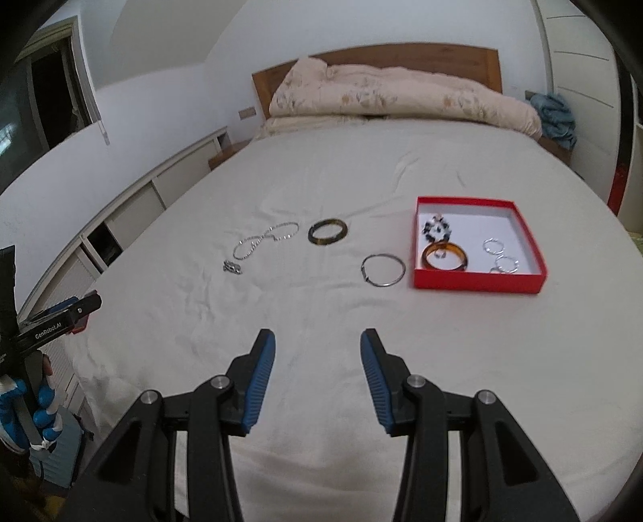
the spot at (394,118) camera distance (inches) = 44.2
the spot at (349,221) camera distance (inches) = 18.6
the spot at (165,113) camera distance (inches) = 48.5
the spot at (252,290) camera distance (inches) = 15.4
